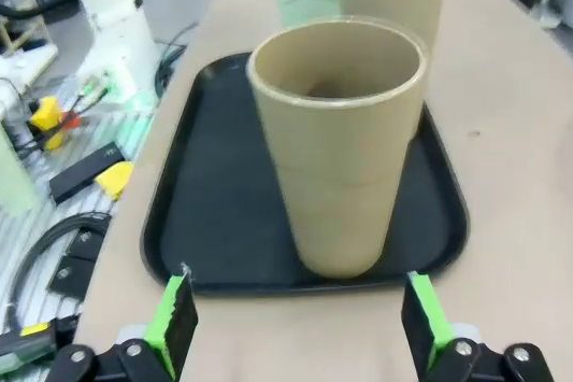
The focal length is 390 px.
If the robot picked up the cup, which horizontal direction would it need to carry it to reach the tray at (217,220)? left
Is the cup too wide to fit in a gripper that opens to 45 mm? Yes
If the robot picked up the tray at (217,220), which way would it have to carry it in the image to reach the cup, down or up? up
